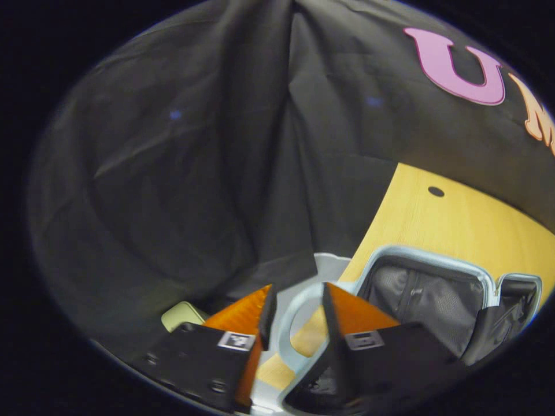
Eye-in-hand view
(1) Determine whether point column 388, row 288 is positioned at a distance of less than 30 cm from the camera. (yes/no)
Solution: yes
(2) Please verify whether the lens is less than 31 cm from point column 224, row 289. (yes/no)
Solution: no
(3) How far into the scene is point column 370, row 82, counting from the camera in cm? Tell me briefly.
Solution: Close to 38.7 cm.
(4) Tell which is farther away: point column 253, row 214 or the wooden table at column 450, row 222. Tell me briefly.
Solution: Farther: point column 253, row 214
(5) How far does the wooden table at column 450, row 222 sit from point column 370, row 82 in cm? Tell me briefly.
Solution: It's about 50.4 cm.
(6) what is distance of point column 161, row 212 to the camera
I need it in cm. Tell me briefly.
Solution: Estimated at 44.0 cm.
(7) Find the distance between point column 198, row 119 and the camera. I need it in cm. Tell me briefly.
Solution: It's 39.2 cm away.
